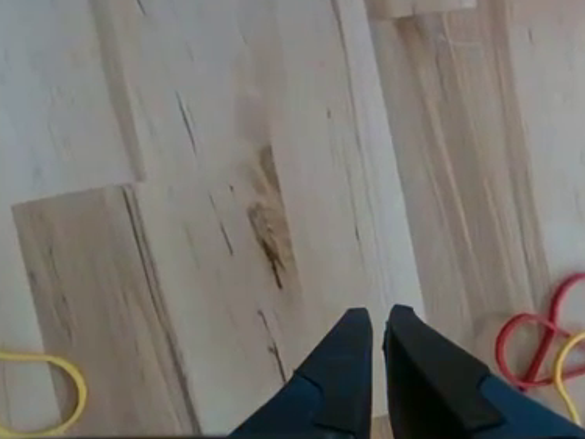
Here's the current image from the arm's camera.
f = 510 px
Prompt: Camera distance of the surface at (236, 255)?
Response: 18.1 cm.

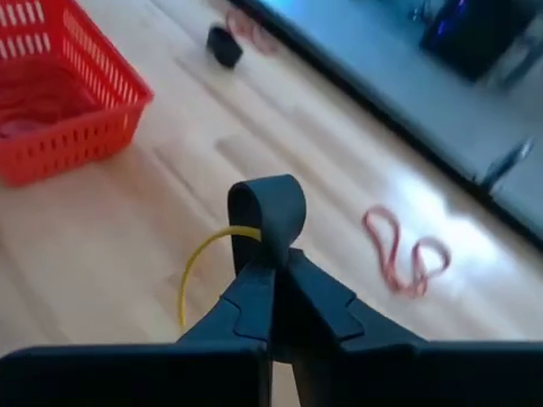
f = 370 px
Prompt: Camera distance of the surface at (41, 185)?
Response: 24.4 cm.

